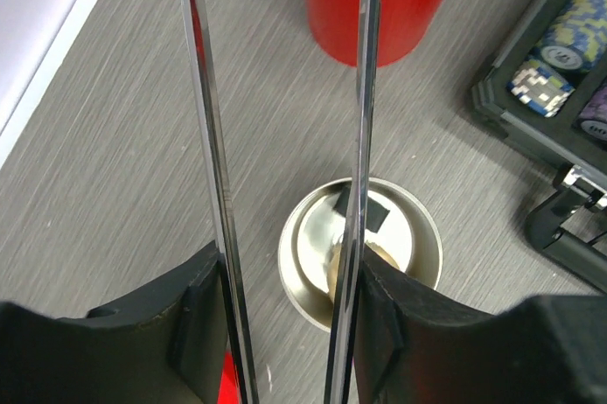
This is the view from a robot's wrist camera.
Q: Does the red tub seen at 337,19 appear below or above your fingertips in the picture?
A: above
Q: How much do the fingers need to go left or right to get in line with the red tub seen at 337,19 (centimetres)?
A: 3.1 to the right
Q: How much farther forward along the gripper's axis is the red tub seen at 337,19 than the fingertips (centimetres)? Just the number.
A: 16.7
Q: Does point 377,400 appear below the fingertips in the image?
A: yes
